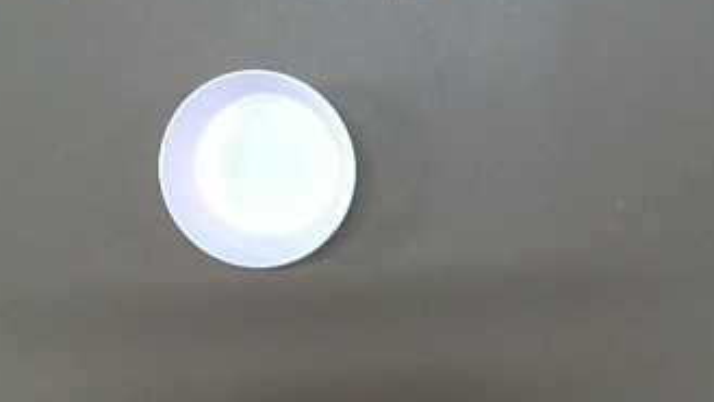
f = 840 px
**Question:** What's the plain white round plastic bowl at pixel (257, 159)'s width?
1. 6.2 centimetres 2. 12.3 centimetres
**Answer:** 2

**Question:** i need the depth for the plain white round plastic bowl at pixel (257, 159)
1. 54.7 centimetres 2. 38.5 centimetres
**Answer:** 1

